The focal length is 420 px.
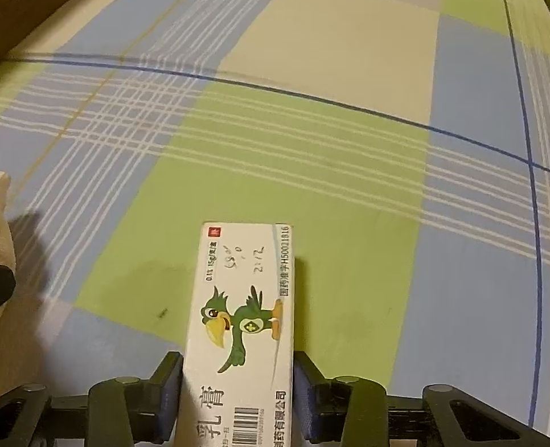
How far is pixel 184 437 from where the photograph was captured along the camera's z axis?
0.11m

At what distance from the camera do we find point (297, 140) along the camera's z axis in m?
0.25

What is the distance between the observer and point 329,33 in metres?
0.32

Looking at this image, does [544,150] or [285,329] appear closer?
[285,329]

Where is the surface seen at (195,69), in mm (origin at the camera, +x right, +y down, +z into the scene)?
(-54, -110, 285)

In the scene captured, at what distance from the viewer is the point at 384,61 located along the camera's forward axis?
29.8 cm

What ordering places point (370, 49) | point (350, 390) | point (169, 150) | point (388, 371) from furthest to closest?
point (370, 49) > point (169, 150) > point (388, 371) > point (350, 390)

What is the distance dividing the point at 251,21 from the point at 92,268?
0.24 metres

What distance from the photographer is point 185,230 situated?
0.690 ft

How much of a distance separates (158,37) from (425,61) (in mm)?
210

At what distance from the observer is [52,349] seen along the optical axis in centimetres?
17.1

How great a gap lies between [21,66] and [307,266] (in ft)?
0.95

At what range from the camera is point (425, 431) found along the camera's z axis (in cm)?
8.1

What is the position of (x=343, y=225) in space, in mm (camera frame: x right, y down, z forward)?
(35, 1, 215)

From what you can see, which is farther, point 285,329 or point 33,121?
point 33,121

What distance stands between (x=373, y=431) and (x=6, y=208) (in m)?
0.23

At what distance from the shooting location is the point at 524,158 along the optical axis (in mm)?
252

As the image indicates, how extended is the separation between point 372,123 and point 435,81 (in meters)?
0.08

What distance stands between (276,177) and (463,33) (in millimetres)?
250

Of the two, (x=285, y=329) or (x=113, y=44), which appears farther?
(x=113, y=44)

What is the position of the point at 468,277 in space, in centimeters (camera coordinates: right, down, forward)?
(10.0, 2.6, 20.1)

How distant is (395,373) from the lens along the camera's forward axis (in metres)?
0.17

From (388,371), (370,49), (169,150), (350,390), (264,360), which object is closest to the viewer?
(350,390)
